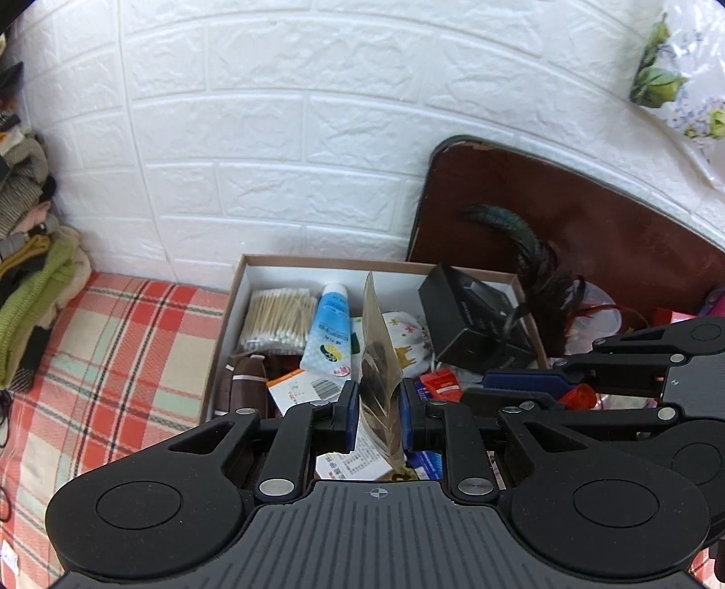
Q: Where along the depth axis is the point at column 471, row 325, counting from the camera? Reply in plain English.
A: The distance between the lens and the point at column 471, row 325 is 28.3 cm.
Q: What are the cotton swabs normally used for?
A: They are normally used for cleaning small areas or applying things like makeup or ointment.
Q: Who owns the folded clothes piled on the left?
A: The photo can't tell me that.
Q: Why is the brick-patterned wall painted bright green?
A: The brick-patterned wall is actually white, not green.
